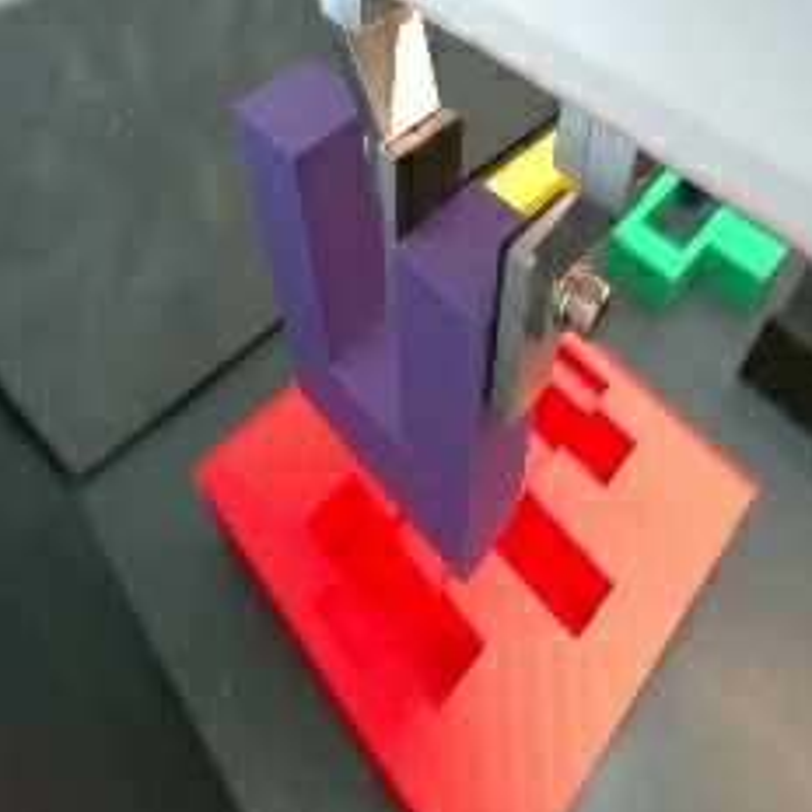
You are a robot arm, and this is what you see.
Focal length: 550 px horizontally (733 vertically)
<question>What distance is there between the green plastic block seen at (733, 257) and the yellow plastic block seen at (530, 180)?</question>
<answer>about 17.3 cm</answer>
